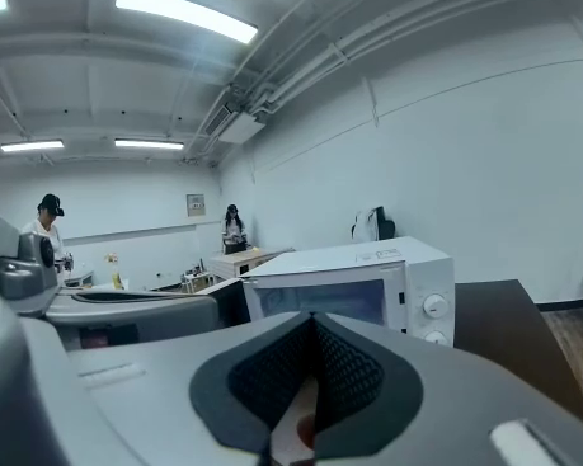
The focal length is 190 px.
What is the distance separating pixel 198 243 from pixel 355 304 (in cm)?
476.3

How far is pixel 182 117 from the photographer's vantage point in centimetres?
304.9

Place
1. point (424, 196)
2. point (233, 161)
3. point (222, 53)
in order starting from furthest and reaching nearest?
1. point (233, 161)
2. point (222, 53)
3. point (424, 196)

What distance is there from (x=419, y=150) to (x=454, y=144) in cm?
33.3

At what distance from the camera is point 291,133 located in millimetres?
2802

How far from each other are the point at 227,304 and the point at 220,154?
4.96 metres

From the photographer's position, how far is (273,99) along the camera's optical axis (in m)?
2.22

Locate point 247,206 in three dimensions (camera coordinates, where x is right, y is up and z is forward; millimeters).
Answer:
(-946, 558, 4047)

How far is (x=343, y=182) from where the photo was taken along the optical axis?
2.24m

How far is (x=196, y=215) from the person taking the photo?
15.131 feet

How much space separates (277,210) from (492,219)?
2.92 metres

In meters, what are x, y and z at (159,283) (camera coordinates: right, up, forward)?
(-3.009, -1.169, 3.980)

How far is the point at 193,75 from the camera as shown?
1.97 meters

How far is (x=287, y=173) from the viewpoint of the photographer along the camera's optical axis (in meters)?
2.98

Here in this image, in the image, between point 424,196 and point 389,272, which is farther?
point 424,196

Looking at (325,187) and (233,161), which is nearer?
(325,187)

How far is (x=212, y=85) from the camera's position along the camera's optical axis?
2.46 meters

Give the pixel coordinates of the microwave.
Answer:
(352, 281)
